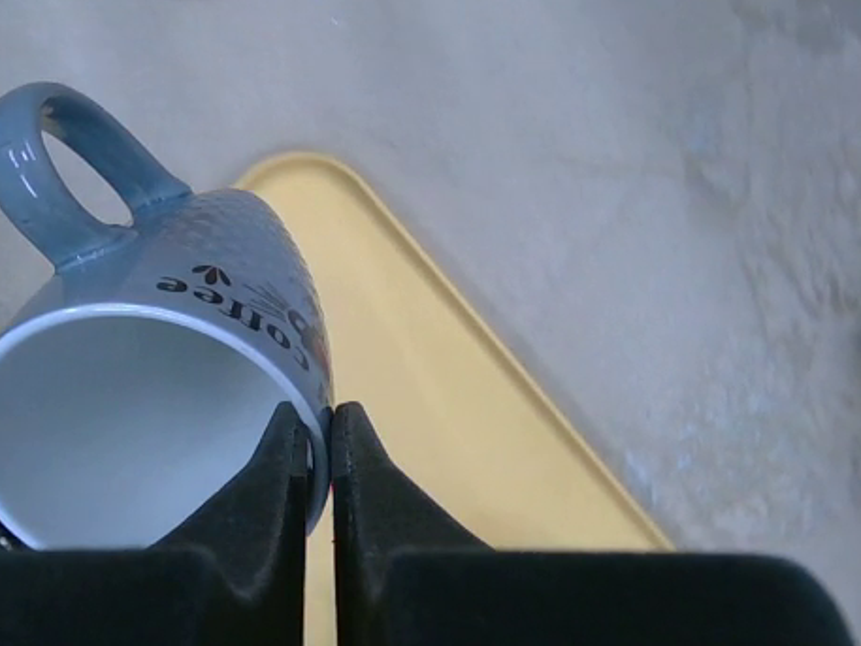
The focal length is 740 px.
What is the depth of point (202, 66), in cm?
31.1
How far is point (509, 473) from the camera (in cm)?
33.8
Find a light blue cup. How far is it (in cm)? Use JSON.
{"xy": [129, 392], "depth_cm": 17.2}
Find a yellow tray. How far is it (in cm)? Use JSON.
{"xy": [462, 419], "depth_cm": 33.4}
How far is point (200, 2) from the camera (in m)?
0.305
